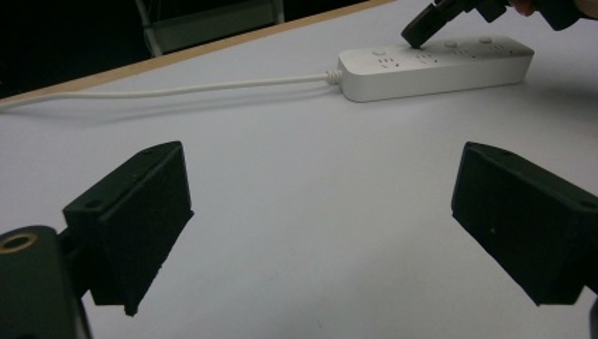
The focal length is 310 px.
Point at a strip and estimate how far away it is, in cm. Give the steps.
Location: (436, 67)
Endpoints: (339, 77), (532, 57)
Size in the image = sqrt((532 - 339)**2 + (77 - 57)**2) = 194 px
Physical size ~ 20.1 cm
Distance = focal length * physical size / size in the image = 310 * 20.1 / 194 = 32.1 cm
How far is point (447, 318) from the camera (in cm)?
15.7
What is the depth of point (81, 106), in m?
0.364
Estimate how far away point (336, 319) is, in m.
0.161
